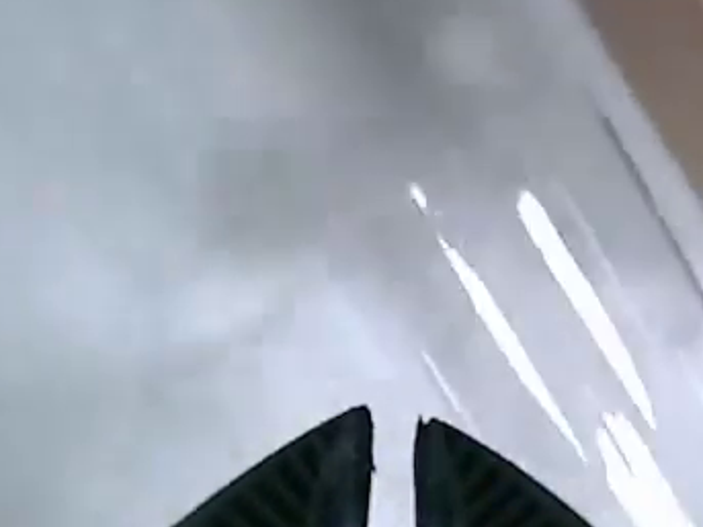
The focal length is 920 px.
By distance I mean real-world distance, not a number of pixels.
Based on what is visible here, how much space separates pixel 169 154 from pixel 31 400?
0.169 ft

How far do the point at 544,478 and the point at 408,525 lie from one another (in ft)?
0.093

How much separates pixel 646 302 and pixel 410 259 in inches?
1.78

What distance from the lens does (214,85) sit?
16.5 centimetres

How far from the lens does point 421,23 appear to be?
16.2 cm

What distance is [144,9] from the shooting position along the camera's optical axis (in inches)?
6.46

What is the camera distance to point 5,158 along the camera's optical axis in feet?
0.552

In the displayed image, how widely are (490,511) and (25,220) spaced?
0.101 m

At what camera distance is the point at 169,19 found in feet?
0.538

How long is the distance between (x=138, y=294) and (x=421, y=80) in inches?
2.46

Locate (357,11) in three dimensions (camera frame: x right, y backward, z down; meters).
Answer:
(0.001, -0.162, -0.042)

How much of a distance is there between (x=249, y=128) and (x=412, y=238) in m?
0.034

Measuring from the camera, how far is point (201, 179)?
0.167 meters

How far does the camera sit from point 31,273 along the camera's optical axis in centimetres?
17.0

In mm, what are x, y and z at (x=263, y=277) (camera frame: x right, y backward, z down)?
(-16, -169, 3)

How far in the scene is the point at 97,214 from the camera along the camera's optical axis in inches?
6.62

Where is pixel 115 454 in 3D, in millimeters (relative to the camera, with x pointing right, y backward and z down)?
(-43, -173, 35)

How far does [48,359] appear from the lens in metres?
0.172
